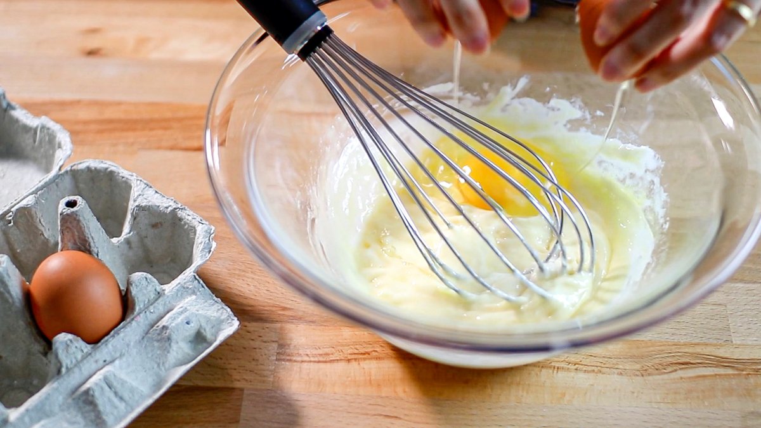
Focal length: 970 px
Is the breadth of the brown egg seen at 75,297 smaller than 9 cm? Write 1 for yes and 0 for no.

1

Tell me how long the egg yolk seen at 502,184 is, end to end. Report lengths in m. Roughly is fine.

0.06 m

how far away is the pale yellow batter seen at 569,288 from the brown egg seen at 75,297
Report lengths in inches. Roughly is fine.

8 in

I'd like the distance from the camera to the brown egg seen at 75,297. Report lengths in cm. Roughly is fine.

39 cm

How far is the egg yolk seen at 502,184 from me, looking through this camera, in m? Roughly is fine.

0.45 m

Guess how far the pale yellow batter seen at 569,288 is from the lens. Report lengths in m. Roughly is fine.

0.40 m

